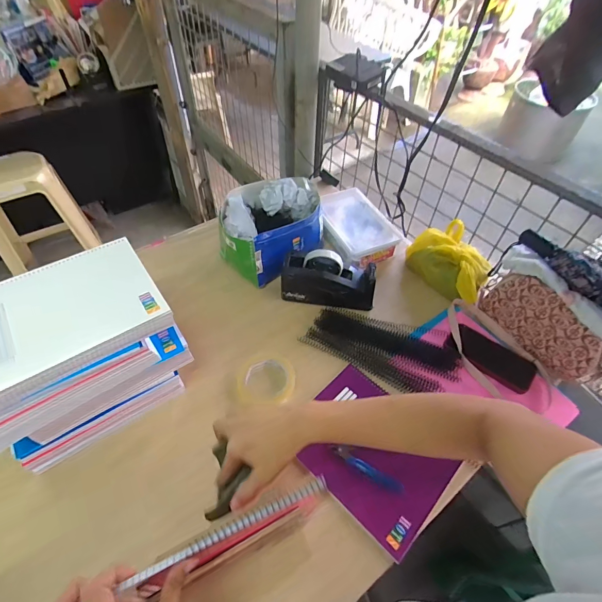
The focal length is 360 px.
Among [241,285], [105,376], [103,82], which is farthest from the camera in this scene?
[103,82]

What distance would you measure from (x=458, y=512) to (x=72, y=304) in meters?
1.146

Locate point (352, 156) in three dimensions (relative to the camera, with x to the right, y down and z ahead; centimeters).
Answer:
(15.3, -42.7, 105.6)

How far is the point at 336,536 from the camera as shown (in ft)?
1.702

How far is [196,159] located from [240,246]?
1.642m

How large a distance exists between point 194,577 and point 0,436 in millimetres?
320

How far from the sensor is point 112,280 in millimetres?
575

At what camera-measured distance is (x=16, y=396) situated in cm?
46.8

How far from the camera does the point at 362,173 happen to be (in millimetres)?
1052

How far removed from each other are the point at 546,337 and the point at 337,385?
419 millimetres

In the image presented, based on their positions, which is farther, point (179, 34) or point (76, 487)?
point (179, 34)

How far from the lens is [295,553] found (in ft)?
1.654

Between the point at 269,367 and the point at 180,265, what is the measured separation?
35.9 centimetres

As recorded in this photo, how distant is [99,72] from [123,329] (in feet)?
6.537

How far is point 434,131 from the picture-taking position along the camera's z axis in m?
0.804

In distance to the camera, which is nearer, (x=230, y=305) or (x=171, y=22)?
(x=230, y=305)

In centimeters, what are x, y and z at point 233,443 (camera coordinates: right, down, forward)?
(-7.7, 16.2, 40.8)

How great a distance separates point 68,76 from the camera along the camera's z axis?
1.837 m

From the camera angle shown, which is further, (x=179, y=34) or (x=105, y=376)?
(x=179, y=34)

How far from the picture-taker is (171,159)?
2.521 metres

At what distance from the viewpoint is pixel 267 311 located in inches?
31.15

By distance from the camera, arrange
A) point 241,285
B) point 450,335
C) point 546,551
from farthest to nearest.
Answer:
point 241,285 > point 450,335 > point 546,551

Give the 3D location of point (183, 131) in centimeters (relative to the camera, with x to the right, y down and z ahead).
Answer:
(-67.1, -96.8, 204.7)
